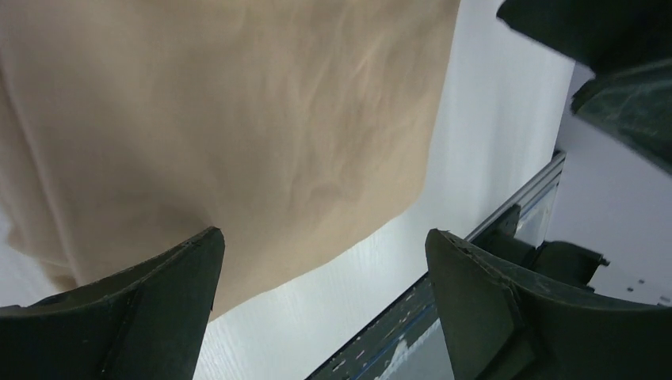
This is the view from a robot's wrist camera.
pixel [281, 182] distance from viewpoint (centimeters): 22.4
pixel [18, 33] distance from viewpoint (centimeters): 13.1
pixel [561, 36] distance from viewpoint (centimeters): 19.7
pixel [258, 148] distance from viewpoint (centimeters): 20.3
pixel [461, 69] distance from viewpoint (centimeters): 34.1
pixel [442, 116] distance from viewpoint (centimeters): 34.6
